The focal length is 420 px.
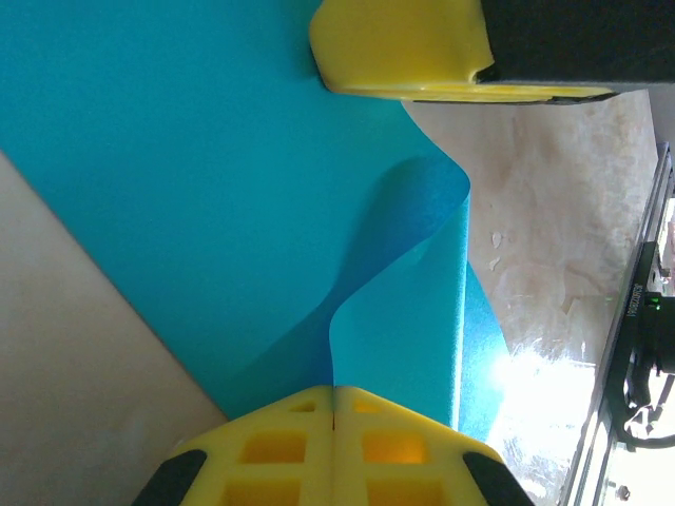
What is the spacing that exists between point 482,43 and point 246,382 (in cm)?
7.9

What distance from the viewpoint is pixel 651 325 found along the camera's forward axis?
0.319m

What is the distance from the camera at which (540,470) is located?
19.6cm

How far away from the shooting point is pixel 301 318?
9.7 cm

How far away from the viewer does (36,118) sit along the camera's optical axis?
0.064m

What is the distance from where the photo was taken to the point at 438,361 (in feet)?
0.370

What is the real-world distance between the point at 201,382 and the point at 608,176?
0.337m

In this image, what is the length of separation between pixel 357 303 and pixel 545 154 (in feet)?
0.556

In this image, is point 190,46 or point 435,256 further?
point 435,256

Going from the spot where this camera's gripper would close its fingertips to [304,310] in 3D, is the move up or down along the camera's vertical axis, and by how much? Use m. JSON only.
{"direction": "up", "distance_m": 0.022}

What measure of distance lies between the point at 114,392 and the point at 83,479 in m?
0.014

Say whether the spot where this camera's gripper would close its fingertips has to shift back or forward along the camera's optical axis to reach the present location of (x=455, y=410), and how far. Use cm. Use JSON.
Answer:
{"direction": "forward", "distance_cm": 2.1}

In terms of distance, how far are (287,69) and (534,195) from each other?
153 millimetres

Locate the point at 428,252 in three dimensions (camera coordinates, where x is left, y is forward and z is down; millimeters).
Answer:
(-27, 116, -1)

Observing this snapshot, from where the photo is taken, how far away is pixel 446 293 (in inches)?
4.58

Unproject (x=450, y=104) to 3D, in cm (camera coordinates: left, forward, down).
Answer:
(-4.4, 15.2, -5.6)

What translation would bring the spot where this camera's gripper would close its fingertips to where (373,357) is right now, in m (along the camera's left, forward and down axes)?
(-0.010, 0.010, -0.009)

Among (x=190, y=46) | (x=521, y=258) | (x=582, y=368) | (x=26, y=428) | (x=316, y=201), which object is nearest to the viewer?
(x=26, y=428)

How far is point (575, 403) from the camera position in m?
0.236

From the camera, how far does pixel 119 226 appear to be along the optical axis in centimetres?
7.2

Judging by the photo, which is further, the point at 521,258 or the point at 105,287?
the point at 521,258

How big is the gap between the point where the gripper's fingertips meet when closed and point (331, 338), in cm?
1.6

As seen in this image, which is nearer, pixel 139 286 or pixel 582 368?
pixel 139 286

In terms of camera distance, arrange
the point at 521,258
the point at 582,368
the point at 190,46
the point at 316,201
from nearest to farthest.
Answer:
the point at 190,46, the point at 316,201, the point at 521,258, the point at 582,368

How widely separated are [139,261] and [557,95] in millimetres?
97

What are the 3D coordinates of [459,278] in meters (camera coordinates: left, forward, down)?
(-0.037, 0.119, 0.006)

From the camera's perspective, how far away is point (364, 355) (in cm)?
10.3
